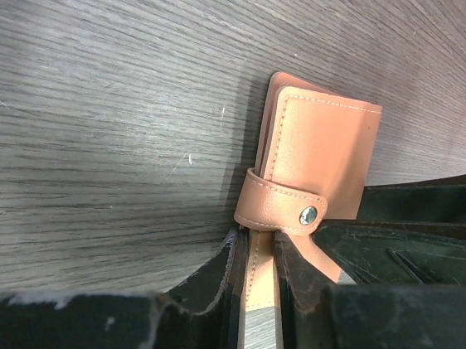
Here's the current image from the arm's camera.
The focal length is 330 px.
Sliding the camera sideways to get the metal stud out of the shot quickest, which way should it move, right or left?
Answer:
left
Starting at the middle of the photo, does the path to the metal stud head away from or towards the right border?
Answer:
towards
